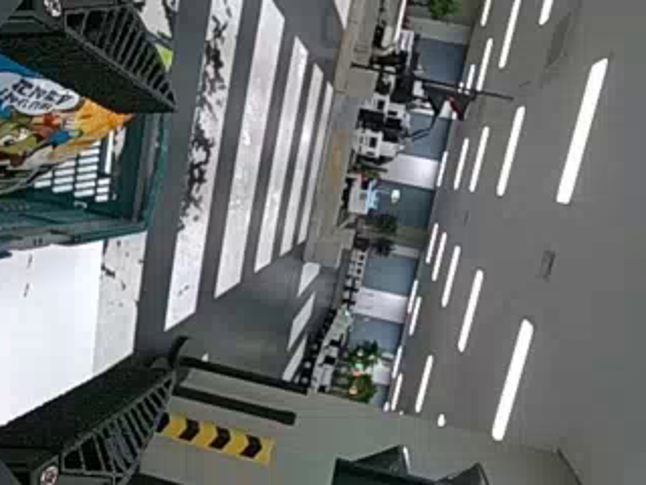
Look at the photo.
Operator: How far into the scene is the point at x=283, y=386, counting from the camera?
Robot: Estimated at 2.87 m.
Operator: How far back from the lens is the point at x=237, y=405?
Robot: It's about 2.49 m away.
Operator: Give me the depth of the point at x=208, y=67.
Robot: About 2.48 m.
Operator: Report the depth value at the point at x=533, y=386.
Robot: Maybe 3.66 m.
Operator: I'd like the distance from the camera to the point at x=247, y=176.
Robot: Approximately 3.49 m.
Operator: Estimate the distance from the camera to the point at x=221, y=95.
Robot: Close to 2.71 m.
